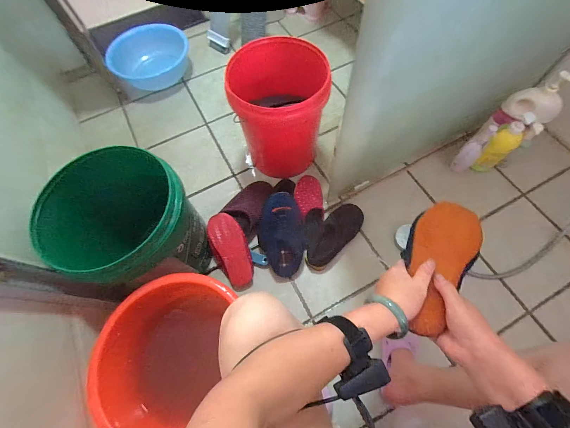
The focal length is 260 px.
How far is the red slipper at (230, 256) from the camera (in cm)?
84.5
